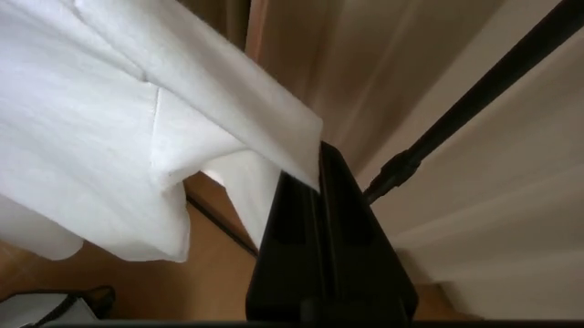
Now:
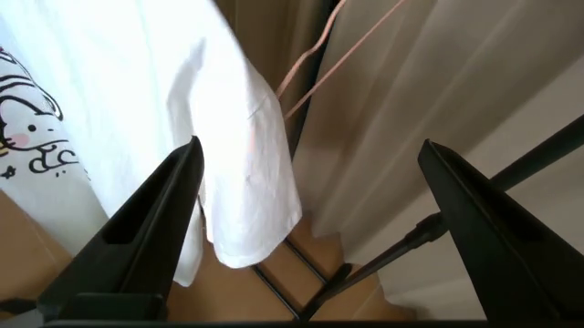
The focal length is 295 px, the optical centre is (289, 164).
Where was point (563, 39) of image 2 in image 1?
out of view
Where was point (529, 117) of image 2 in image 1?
[504, 25]
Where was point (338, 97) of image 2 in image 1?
[290, 35]
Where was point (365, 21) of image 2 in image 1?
out of view
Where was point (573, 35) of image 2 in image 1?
out of view
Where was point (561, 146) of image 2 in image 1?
[552, 33]
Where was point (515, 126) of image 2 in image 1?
[487, 38]
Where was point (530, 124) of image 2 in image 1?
[505, 33]
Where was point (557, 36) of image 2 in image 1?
out of view
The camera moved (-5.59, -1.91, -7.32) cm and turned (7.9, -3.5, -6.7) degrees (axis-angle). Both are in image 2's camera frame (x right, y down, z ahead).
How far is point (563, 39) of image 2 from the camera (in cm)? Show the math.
Match in image 1: out of view, so can't triangulate
Depth by eye ~ 35.1 cm
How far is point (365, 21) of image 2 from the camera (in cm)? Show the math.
Match in image 1: out of view, so can't triangulate
Depth by eye ~ 56.6 cm
